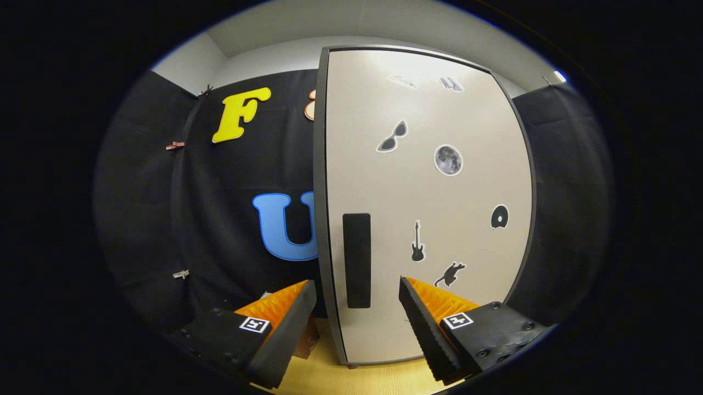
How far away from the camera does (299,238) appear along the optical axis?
655mm

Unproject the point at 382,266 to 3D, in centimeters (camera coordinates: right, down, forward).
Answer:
(3.5, 9.4, 22.5)

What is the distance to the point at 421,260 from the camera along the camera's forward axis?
0.737ft

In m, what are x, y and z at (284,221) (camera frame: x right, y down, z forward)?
(-0.272, 0.076, 0.649)

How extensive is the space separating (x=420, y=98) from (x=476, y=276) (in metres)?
0.337

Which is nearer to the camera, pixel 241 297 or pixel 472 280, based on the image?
pixel 472 280

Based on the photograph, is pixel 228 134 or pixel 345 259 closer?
pixel 345 259

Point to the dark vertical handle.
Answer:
(356, 260)

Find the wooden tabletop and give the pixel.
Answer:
[379, 378]

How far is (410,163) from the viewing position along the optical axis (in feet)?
0.715

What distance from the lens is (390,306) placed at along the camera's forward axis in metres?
0.231

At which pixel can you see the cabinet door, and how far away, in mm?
(429, 208), 220 mm

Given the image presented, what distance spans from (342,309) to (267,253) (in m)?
0.549

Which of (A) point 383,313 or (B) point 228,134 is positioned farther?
(B) point 228,134

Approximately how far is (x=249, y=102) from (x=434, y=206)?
936mm

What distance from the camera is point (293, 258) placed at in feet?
2.152

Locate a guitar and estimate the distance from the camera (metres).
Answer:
(417, 246), 0.223 metres

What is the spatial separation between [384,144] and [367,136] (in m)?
0.025

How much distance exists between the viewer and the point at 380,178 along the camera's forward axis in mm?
219

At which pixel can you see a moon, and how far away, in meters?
(448,159), 0.217 meters

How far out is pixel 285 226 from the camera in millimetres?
651

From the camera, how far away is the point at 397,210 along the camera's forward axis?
22.1 cm
